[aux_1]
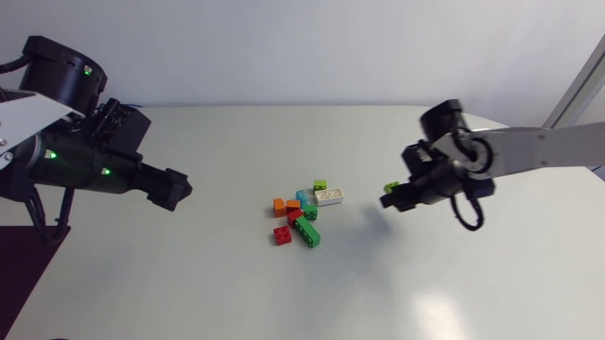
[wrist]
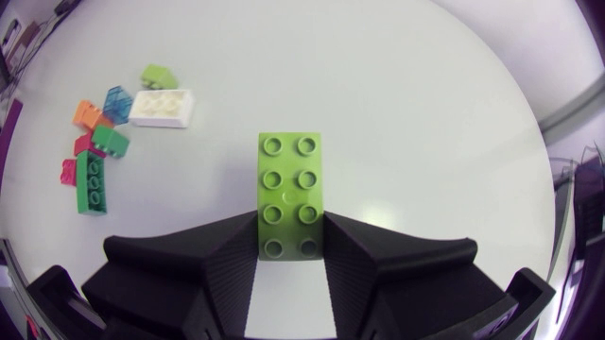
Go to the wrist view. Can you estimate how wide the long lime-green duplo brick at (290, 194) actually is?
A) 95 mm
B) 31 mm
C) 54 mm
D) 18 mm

B

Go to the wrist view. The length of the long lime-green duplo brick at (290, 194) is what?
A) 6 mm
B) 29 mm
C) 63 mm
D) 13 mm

C

